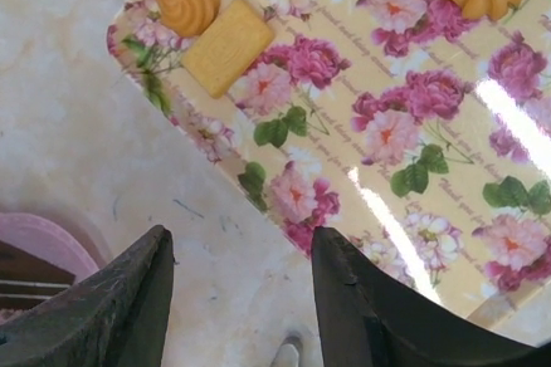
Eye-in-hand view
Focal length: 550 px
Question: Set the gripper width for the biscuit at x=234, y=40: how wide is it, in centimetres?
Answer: 3.6

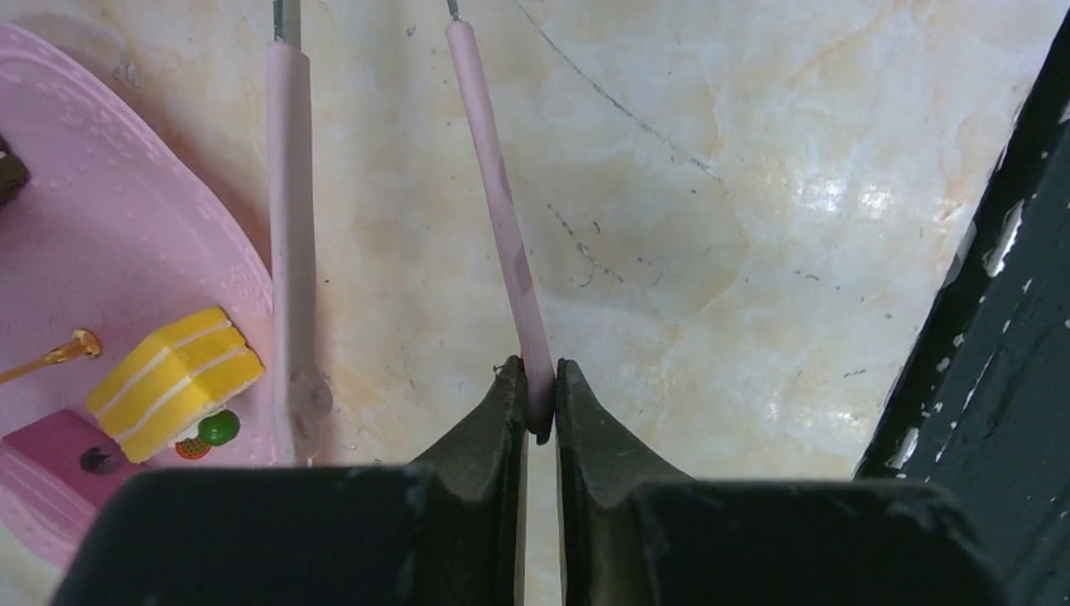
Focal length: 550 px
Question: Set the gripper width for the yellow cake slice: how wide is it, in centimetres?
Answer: 3.3

